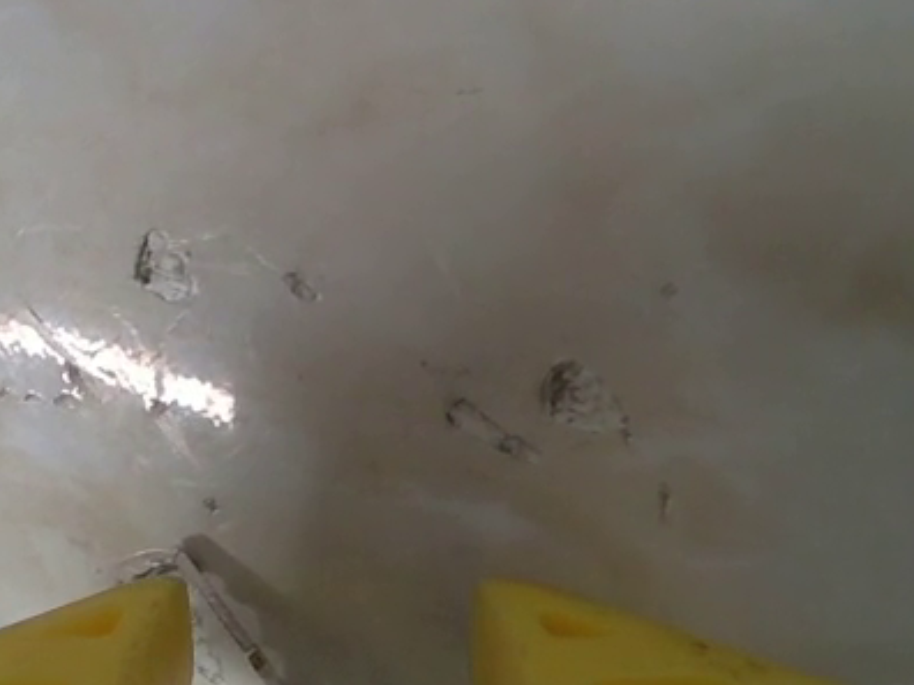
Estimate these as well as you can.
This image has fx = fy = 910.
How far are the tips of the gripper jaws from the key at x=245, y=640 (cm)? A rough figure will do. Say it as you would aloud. Two centimetres.
